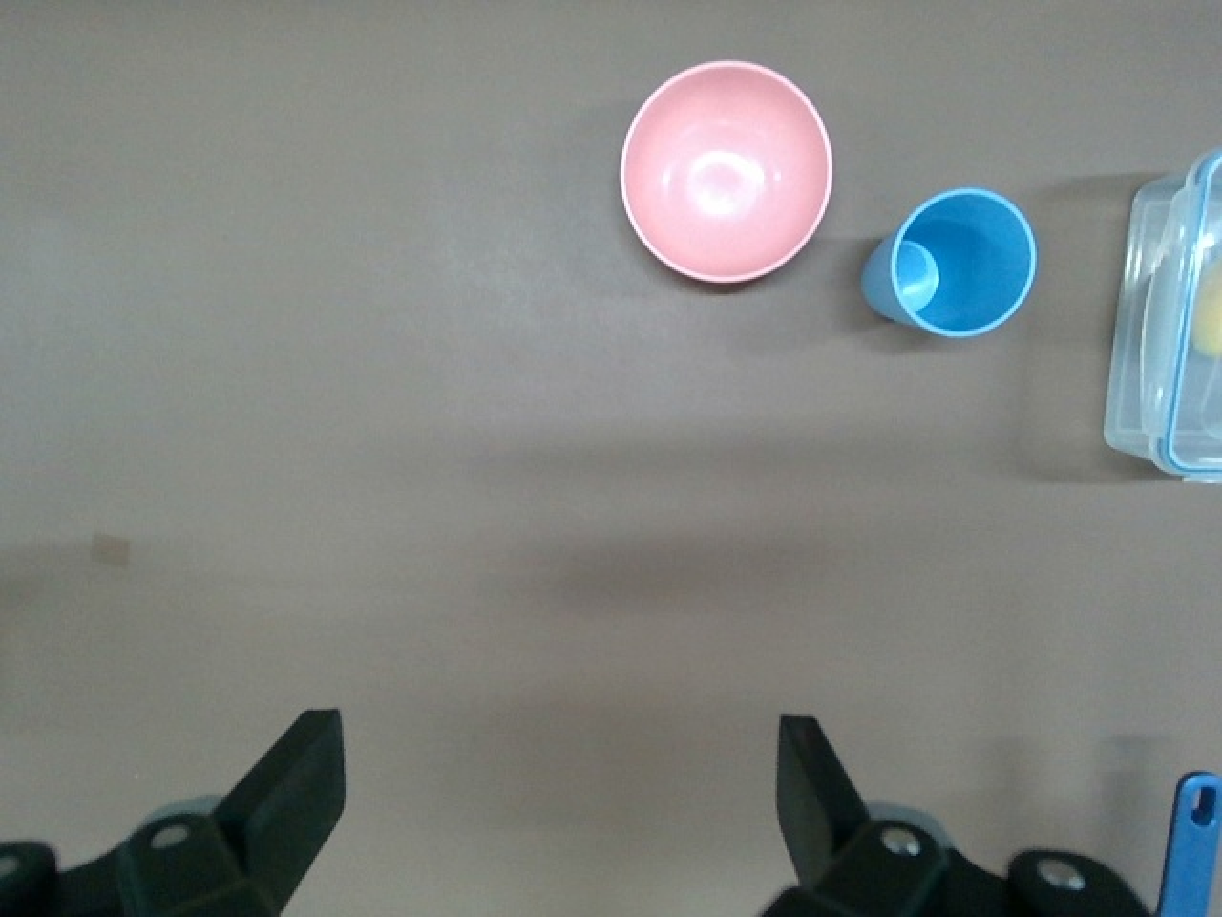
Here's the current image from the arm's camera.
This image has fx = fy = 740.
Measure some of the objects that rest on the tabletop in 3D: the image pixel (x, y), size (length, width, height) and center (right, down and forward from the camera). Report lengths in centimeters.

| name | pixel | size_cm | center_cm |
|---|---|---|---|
| blue cup | [963, 262] | [8.4, 8.3, 10.3] | [20.4, -12.0, 47.4] |
| pink bowl | [726, 169] | [13.2, 13.0, 5.0] | [7.5, -18.7, 49.5] |

